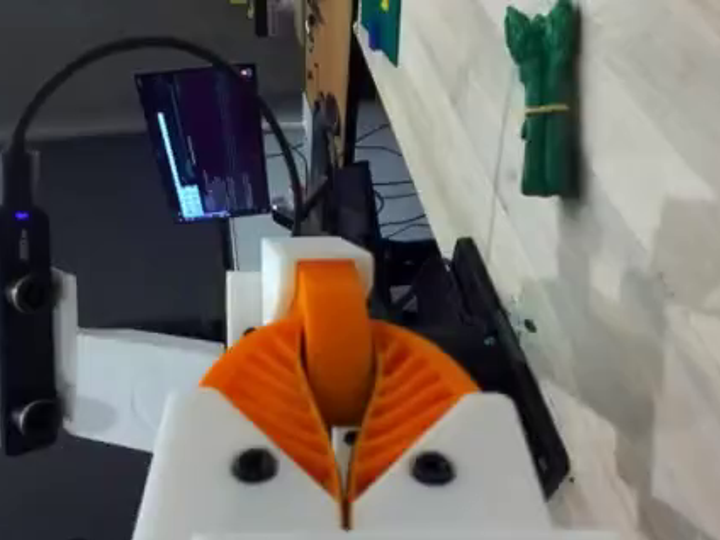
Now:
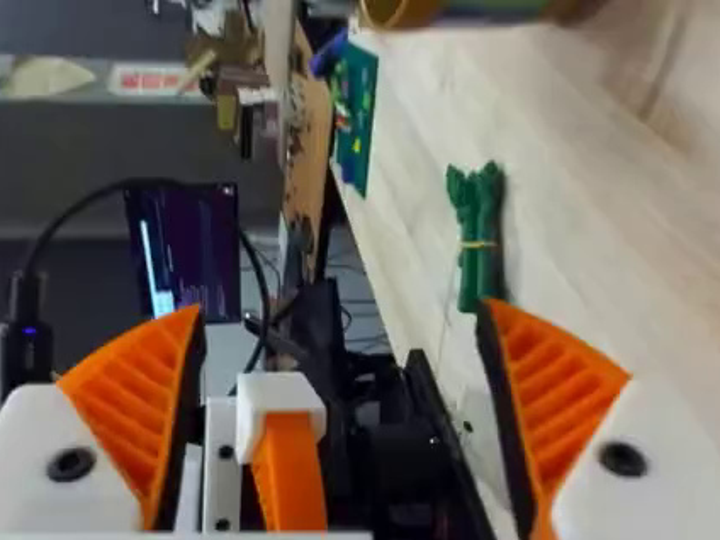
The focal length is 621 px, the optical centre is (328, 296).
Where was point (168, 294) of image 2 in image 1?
[194, 188]
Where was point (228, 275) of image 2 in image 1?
[253, 164]
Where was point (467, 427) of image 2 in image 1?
[529, 326]
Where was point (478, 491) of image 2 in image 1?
[543, 396]
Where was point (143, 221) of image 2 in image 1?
[160, 112]
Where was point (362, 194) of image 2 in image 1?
[394, 61]
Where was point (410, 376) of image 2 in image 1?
[457, 269]
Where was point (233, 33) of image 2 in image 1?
out of view
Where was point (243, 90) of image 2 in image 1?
out of view
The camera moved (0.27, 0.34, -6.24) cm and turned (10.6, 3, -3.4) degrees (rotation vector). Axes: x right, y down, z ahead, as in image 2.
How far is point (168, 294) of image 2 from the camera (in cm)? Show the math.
Same point in image 1: (194, 188)
Lens distortion: small
With the camera's turn undone = (194, 188) rotated by (-10.6, -3, 3.4) degrees = (165, 295)
Disparity in x = 165 - 168 = -3 px, too small to triangulate
Depth ≈ 240.8 cm
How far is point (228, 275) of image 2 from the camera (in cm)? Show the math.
Same point in image 1: (253, 164)
Lens distortion: small
With the camera's turn undone = (253, 164) rotated by (-10.6, -3, 3.4) degrees = (226, 275)
Disparity in x = 226 - 228 = -2 px, too small to triangulate
Depth ≈ 239.0 cm
